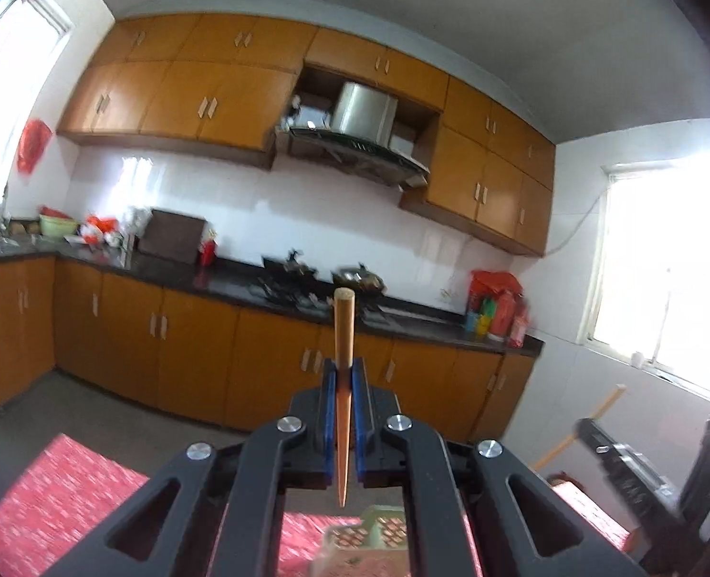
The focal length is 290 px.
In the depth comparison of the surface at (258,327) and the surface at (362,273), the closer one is the surface at (258,327).
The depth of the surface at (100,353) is 105cm.
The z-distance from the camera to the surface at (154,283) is 110cm.
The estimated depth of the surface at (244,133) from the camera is 128cm.
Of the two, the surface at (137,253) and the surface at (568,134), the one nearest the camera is the surface at (137,253).
